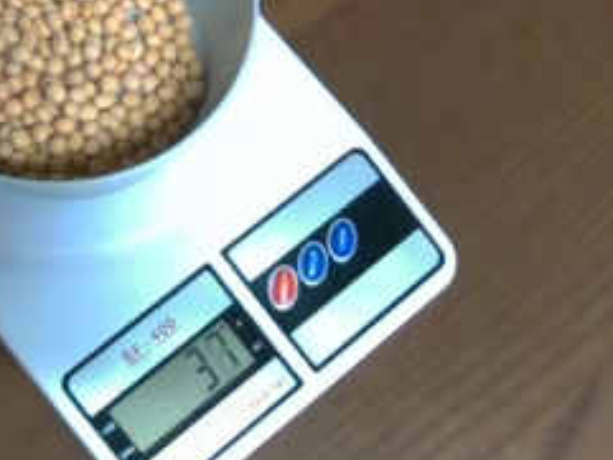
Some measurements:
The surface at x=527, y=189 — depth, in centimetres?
35.5 cm
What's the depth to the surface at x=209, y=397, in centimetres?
28.5 cm
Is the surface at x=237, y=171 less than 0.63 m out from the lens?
Yep
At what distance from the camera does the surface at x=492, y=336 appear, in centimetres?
33.2 cm
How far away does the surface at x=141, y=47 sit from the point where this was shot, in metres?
0.284 m
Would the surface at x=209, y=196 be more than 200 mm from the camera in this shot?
Yep
